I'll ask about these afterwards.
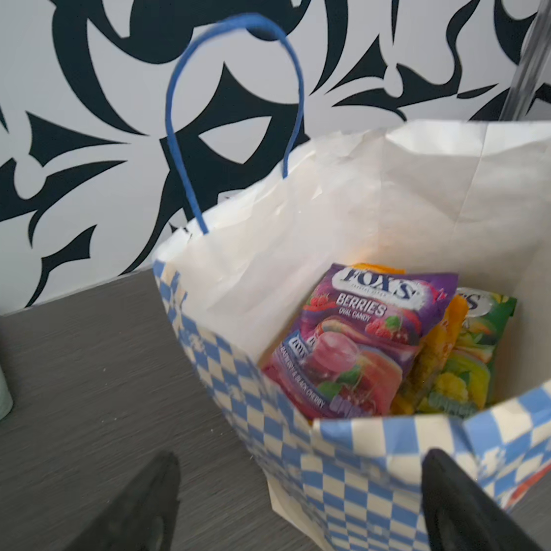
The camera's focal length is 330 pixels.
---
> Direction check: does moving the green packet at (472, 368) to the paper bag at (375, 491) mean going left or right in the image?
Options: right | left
left
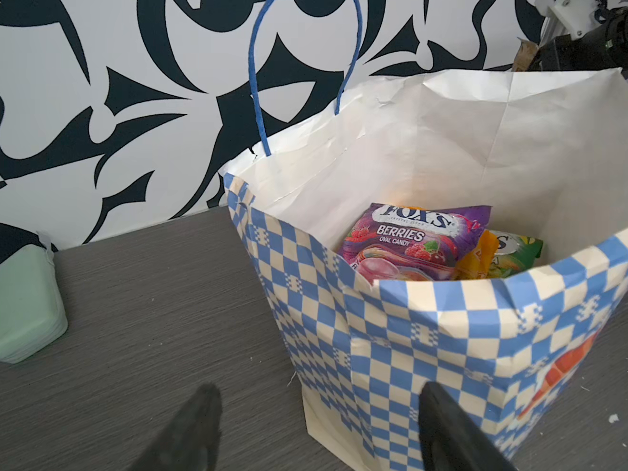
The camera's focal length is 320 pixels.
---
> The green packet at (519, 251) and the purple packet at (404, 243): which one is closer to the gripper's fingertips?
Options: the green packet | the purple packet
the purple packet
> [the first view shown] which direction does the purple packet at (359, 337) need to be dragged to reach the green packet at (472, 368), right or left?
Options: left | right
right
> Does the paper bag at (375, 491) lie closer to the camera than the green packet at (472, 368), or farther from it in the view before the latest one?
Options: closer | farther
closer
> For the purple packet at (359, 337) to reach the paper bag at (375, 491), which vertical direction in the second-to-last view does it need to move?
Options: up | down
down
